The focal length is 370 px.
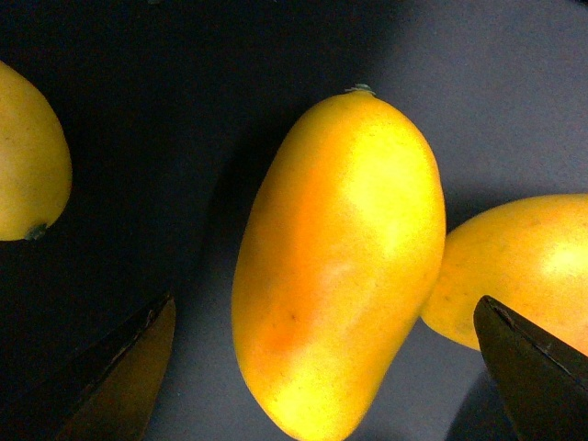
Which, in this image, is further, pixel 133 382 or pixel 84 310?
pixel 84 310

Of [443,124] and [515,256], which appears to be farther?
[443,124]

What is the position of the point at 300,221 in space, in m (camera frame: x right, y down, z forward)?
(0.002, -0.001, 0.104)

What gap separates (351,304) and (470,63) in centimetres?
10.7

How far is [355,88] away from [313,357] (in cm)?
9.1

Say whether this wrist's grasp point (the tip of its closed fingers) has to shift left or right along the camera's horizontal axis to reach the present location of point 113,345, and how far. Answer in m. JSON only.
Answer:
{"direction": "left", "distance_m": 0.045}

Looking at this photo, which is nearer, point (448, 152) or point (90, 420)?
point (90, 420)

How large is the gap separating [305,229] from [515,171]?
95mm

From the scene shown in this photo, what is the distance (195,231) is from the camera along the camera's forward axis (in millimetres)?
164

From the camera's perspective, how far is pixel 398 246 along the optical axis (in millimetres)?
102

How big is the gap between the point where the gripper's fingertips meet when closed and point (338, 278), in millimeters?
9

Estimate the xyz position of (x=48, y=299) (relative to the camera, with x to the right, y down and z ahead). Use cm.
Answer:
(-12.3, 3.7, 18.0)

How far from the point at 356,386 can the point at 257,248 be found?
0.171ft

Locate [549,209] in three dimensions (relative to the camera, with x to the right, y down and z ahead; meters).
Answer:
(0.079, -0.005, 0.111)

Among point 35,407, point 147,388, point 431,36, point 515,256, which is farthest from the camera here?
point 431,36

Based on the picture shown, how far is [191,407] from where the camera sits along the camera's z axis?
0.175m

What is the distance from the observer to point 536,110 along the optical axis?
0.458 feet

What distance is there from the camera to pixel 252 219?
0.411ft

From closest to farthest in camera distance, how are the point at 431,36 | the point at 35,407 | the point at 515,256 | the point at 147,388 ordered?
the point at 35,407 < the point at 147,388 < the point at 515,256 < the point at 431,36

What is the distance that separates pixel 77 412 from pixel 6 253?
6.32 inches

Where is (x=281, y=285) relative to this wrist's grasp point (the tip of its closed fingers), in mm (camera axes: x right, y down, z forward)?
(-12, -5, 7)

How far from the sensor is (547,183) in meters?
0.142

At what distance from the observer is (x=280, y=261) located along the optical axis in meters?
0.108

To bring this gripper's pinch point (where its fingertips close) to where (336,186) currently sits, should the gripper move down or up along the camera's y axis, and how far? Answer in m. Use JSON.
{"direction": "up", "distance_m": 0.033}

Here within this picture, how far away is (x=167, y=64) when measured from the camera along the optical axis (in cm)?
15.8

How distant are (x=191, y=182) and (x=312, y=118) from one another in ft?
0.239

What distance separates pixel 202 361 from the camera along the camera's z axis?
171 millimetres
